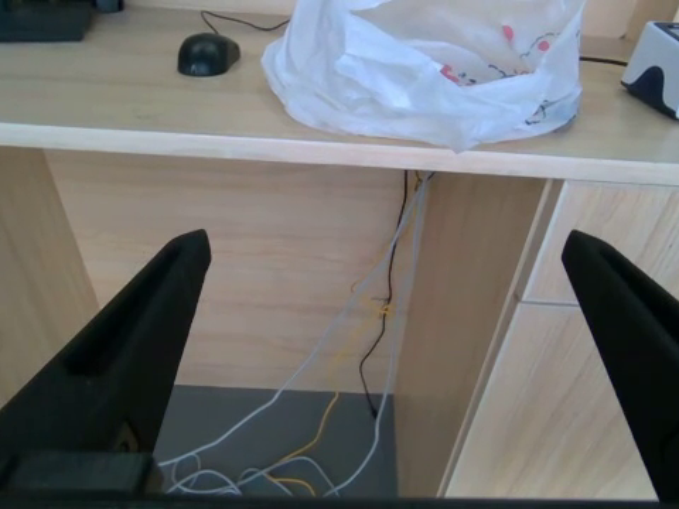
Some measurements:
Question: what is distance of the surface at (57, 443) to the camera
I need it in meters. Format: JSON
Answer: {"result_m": 0.069}

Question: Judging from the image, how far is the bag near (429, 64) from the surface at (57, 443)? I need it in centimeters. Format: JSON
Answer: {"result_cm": 25.8}

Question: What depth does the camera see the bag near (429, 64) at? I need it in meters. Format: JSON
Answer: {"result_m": 0.267}

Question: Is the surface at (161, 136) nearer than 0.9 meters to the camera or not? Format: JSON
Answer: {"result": true}

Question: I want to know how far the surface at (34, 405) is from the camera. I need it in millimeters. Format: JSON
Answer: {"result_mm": 74}

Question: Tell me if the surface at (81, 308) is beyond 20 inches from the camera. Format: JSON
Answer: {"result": true}

